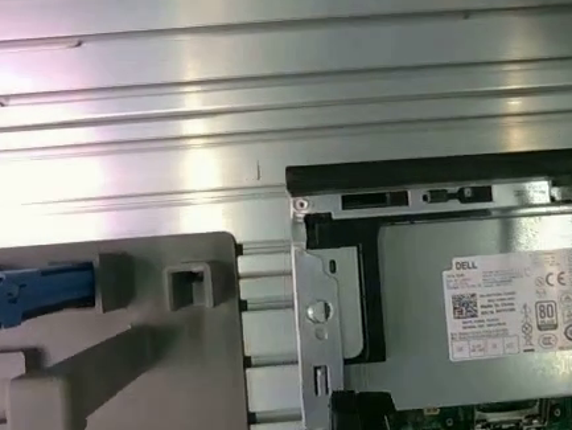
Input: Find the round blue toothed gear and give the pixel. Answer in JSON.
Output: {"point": null}
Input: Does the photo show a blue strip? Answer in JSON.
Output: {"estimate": true}
